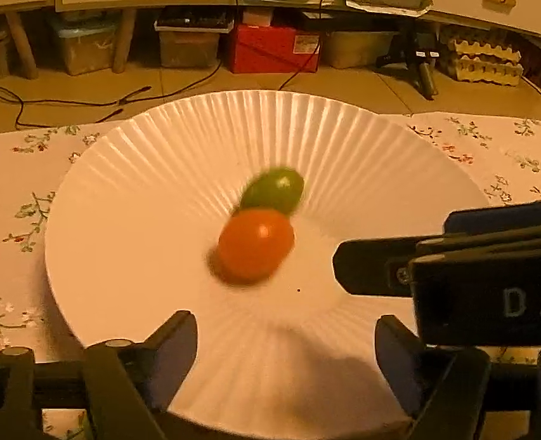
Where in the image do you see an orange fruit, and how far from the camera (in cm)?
(254, 252), 20.8 cm

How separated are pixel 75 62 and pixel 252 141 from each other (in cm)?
94.9

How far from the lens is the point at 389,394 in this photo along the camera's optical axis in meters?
0.153

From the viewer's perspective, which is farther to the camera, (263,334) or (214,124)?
(214,124)

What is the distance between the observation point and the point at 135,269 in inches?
7.73

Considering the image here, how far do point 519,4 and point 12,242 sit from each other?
1418 millimetres

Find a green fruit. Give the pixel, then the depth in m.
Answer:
[273,188], 0.234 m

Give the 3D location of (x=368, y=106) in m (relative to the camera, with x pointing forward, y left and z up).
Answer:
(1.085, -0.232, 0.269)

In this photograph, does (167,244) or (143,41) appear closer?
(167,244)

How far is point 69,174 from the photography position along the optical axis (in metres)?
0.205

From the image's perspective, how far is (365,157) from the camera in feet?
0.873

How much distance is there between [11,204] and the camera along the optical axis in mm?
240

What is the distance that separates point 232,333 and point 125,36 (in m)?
1.017

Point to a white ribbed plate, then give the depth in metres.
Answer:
(148,187), 0.230 metres

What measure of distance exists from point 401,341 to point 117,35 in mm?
1096

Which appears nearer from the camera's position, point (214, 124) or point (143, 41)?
point (214, 124)

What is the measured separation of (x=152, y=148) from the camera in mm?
241

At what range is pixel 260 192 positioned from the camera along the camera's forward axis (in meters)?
0.234

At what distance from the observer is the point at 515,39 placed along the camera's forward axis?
51.15 inches

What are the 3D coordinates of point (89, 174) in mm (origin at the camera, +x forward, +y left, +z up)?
(212, 86, 21)
